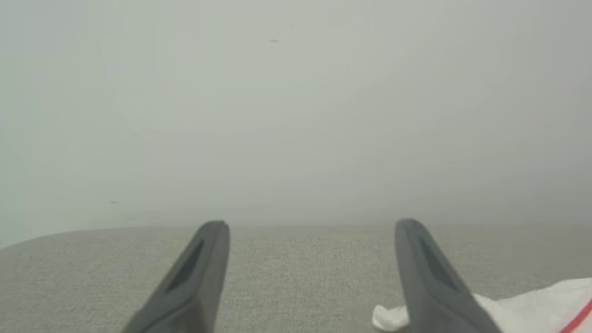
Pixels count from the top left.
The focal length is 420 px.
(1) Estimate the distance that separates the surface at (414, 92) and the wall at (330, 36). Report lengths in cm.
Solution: 12.9 centimetres.
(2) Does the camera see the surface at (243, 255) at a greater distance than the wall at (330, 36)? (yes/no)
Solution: No.
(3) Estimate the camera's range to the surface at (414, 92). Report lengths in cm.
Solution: 55.1 centimetres.
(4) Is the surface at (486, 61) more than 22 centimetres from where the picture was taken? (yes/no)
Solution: Yes.
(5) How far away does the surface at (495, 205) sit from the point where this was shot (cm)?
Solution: 59.1 centimetres.
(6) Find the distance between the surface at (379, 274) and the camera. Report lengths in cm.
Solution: 33.7 centimetres.
